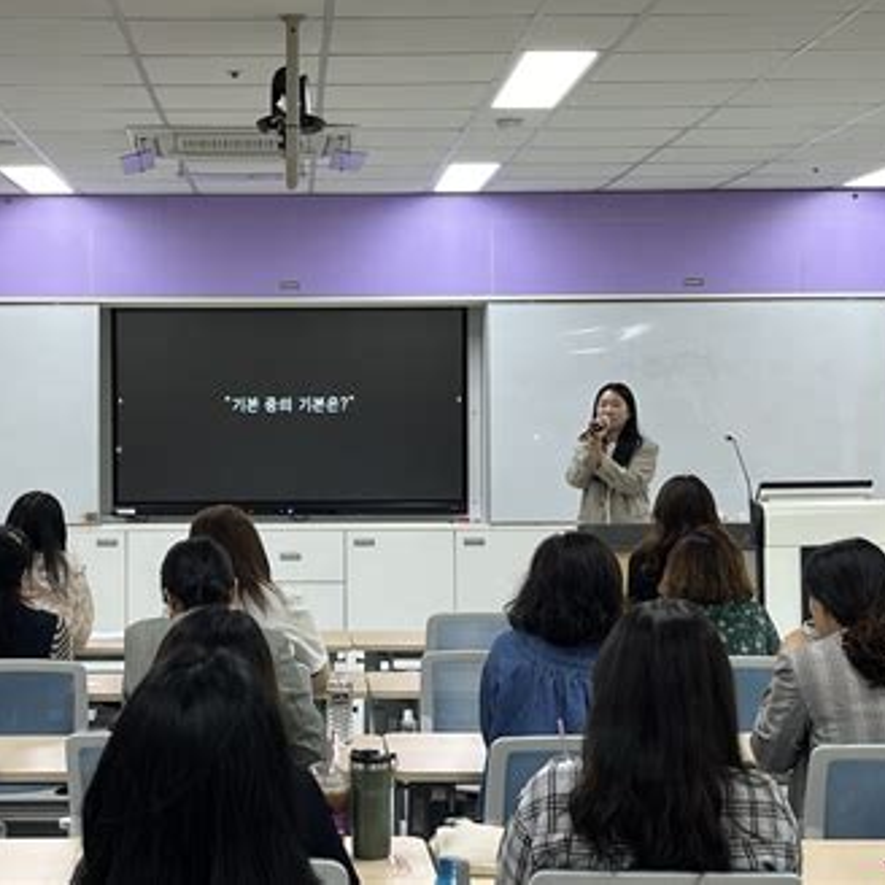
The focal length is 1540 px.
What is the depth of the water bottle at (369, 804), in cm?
311.7
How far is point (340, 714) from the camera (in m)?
4.523
